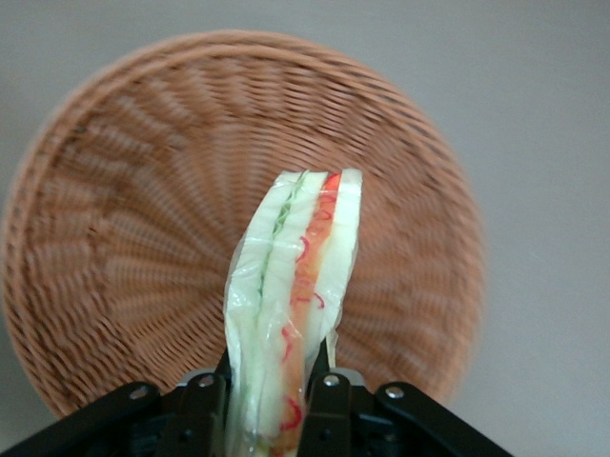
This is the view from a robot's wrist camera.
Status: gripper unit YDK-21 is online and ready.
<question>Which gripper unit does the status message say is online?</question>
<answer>The gripper unit that is online is YDK-21.</answer>
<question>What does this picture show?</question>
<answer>A black gripper holds a wrapped sandwich with white bread and green and orange-red fillings above a round brown wicker basket on a plain grey surface.</answer>
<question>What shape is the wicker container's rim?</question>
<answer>Its rim is round.</answer>
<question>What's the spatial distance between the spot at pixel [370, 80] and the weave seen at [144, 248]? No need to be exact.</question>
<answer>19 cm</answer>
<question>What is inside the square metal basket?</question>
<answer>The basket is round and woven, not square metal.</answer>
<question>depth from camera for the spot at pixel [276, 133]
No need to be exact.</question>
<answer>26 cm</answer>
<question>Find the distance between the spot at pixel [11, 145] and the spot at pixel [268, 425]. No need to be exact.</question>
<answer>28 cm</answer>
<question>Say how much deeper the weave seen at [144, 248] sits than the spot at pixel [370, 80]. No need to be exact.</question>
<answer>5 cm</answer>
